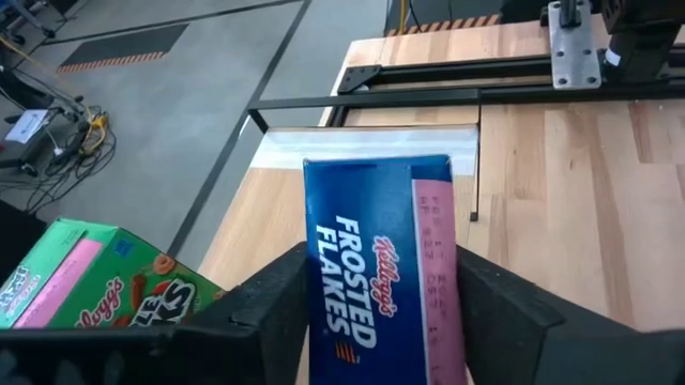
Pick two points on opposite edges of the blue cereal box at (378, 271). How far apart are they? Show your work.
Physical size ≈ 3.8 cm
Edges: (310, 273), (455, 269)
Size in pixels = √((455 − 310)² + (273 − 269)²) = 145 px
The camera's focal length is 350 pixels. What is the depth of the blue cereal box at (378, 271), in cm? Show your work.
Distance from the camera = focal length × physical size / size in pixels = 350 × 3.8 / 145 = 9.2 cm
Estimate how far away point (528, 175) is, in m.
0.393
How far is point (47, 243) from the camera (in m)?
0.146
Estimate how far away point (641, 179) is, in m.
0.353
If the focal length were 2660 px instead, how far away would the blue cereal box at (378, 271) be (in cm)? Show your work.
Distance from the camera = focal length × physical size / size in pixels = 2660 × 3.8 / 145 = 69.7 cm
